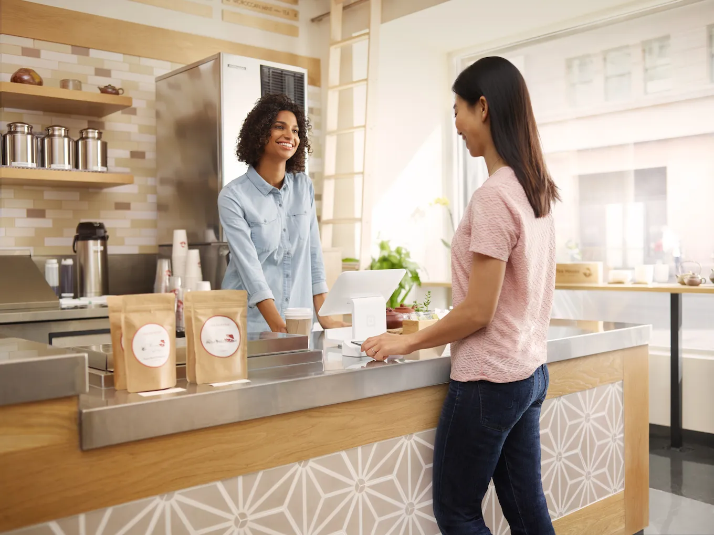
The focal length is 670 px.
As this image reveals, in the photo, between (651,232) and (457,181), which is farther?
(457,181)

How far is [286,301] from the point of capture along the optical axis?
95.7 inches

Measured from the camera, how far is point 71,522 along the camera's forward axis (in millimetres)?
1118

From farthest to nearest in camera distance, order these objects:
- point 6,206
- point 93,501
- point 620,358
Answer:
point 6,206 → point 620,358 → point 93,501

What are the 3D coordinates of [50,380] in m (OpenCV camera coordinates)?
(-0.50, 0.18, 1.09)

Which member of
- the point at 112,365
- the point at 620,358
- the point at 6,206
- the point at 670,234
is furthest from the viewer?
the point at 670,234

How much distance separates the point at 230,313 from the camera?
4.53 ft

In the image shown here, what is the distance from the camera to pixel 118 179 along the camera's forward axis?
3432 mm

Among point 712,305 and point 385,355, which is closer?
point 385,355

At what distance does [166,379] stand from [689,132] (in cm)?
366

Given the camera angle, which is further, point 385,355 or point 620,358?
point 620,358

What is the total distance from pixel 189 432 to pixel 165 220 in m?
2.78

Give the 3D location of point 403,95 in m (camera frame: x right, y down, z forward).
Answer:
(0.34, -1.25, 4.87)

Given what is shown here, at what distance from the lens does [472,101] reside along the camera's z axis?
4.97 ft

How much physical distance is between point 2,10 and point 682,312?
159 inches

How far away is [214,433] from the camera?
4.22 ft

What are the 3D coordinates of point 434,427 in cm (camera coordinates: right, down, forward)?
(20, 41, 172)

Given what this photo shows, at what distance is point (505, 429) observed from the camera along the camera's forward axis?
151cm

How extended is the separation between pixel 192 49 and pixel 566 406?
3.12 m

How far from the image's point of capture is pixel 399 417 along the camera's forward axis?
5.37 feet

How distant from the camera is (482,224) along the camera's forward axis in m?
1.43

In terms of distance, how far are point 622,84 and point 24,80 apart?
134 inches

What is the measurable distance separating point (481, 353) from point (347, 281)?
0.40 meters
